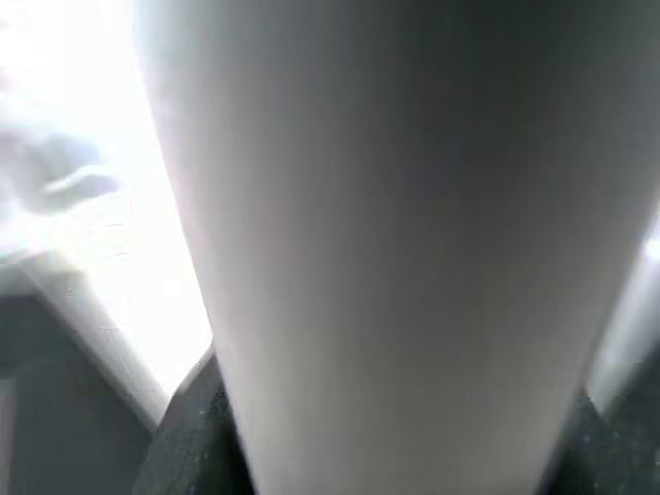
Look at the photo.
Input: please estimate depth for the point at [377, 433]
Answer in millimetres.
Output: Around 64 millimetres.
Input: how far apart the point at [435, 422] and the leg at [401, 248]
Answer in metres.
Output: Roughly 0.031 metres in a straight line.
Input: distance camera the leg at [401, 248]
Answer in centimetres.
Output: That's 4.8 centimetres.
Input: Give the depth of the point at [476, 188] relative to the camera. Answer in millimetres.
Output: Depth: 45 millimetres.
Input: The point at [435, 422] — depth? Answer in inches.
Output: 2.4 inches from the camera.
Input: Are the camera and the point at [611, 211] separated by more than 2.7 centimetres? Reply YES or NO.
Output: YES
